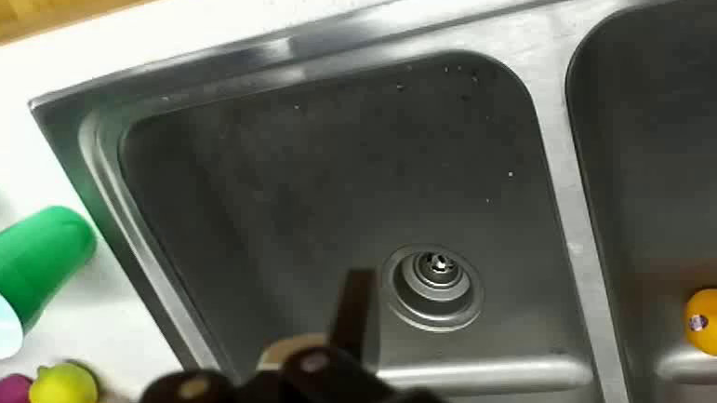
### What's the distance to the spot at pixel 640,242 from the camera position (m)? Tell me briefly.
The estimated depth of the spot at pixel 640,242 from the camera is 0.606 meters.

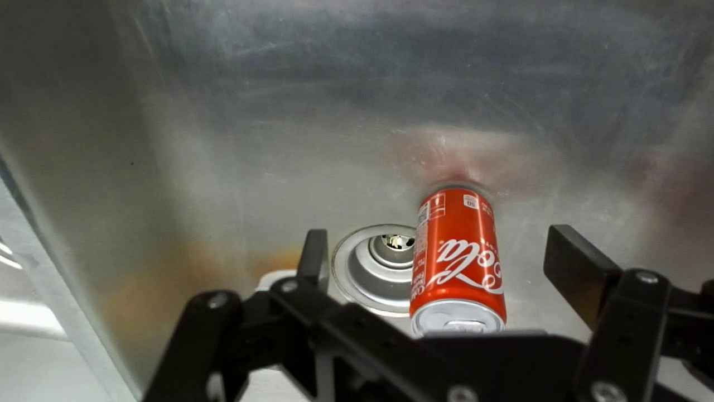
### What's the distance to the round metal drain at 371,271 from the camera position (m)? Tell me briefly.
The estimated depth of the round metal drain at 371,271 from the camera is 0.410 meters.

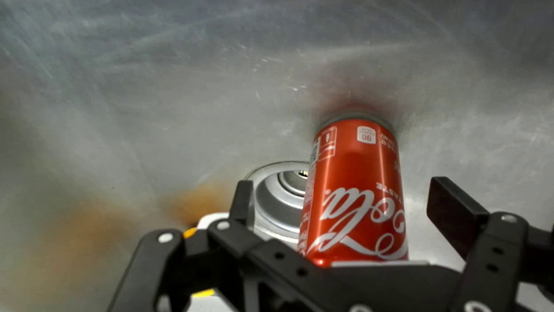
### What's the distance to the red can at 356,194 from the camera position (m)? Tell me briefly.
The estimated depth of the red can at 356,194 from the camera is 0.165 meters.

